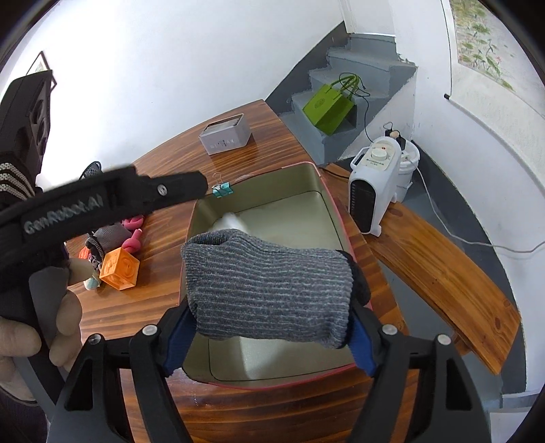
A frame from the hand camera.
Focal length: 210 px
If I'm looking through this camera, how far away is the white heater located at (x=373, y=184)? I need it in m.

Looks like 0.415 m.

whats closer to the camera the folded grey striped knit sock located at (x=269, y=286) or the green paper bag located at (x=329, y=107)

Looks like the folded grey striped knit sock.

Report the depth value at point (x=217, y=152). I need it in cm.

Roughly 48.5 cm.

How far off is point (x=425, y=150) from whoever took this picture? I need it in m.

About 0.955 m from the camera.

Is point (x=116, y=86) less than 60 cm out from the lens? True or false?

false

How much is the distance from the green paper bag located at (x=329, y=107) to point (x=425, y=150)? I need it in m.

Looks like 0.673 m.

